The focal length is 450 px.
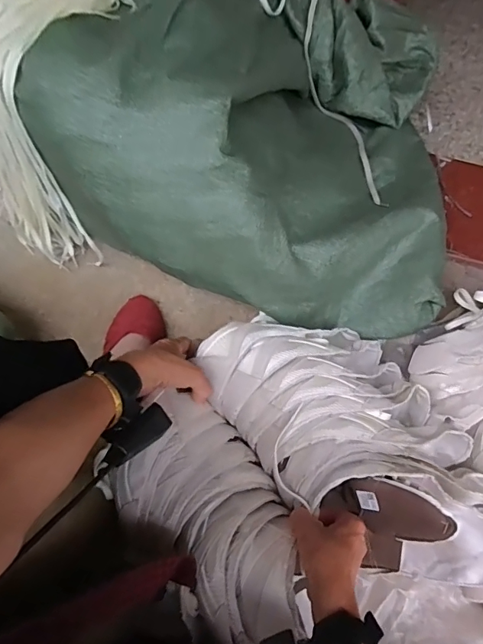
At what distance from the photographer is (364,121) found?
81.2 cm

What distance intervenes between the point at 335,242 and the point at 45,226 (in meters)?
0.438

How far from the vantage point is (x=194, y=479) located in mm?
511

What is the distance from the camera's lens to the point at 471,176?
791 mm

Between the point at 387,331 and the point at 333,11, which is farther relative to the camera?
the point at 333,11

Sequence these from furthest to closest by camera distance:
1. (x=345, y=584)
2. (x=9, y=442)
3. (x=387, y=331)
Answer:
(x=387, y=331) > (x=345, y=584) > (x=9, y=442)

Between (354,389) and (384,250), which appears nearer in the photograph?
(354,389)

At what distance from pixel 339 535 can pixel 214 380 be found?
0.780 ft

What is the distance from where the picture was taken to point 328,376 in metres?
0.534

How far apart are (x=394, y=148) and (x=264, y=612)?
71.5 centimetres

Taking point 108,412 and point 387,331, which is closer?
point 108,412

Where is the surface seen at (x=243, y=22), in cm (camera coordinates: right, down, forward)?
(0.9, -38.5, 65.9)

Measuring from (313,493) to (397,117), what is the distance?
63.6 centimetres

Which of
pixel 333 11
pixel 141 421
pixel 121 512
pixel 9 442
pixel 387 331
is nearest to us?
pixel 9 442

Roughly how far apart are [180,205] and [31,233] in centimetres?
34.0

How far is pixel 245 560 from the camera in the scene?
44.5 centimetres

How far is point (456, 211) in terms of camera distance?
74.5 cm

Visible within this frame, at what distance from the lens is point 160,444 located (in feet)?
1.691

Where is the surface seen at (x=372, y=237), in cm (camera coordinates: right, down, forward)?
(18.1, -11.0, 62.0)

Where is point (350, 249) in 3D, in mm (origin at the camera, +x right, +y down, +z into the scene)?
(149, -93, 613)

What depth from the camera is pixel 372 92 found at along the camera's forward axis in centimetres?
75.5

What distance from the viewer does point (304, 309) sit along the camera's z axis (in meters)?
0.626

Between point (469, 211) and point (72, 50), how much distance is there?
595 millimetres
